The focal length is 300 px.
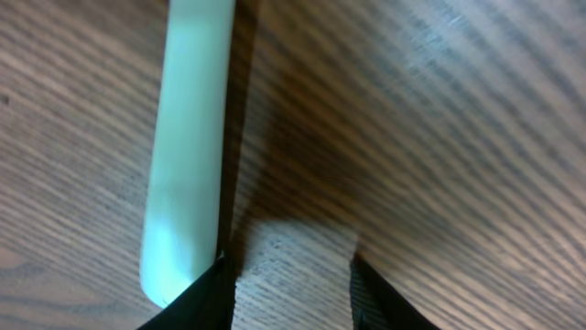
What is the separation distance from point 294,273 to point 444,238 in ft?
0.156

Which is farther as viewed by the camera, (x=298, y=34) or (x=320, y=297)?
(x=320, y=297)

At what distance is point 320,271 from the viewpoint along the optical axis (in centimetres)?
9.5

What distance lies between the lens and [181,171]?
0.260ft

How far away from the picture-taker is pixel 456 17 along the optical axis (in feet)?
0.218

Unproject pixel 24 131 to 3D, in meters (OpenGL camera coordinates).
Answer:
(-0.074, 0.009, -0.081)

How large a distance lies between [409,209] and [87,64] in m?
0.094

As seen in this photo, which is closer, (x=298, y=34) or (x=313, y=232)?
(x=298, y=34)

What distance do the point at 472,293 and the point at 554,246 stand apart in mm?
28

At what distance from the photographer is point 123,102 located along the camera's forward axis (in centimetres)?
7.7

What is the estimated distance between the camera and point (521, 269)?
9.2 centimetres

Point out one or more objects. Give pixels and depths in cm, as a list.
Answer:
- pale utensil (188, 137): 7.6 cm

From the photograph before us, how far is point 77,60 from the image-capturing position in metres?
0.073

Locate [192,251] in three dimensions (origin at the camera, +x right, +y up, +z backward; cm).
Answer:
(-3.0, -2.6, -8.8)

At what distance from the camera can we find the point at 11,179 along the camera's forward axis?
0.285 ft

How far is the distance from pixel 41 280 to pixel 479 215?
0.144 m

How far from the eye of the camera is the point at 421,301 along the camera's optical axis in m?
0.099
